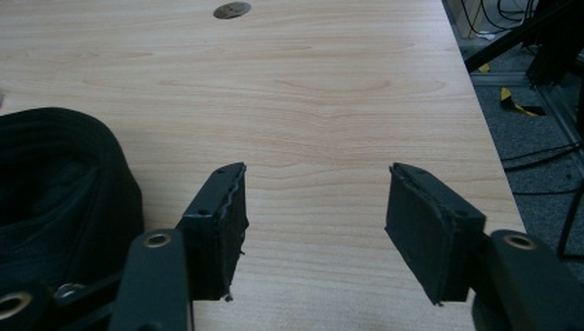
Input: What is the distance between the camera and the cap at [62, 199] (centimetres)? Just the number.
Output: 19.6
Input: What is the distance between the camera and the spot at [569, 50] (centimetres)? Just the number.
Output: 94.2
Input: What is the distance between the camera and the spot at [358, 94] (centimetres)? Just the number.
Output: 24.3
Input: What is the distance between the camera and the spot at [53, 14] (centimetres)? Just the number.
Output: 45.2
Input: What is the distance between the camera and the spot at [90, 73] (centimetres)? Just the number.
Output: 31.9
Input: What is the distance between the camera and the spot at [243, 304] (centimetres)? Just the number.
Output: 14.9
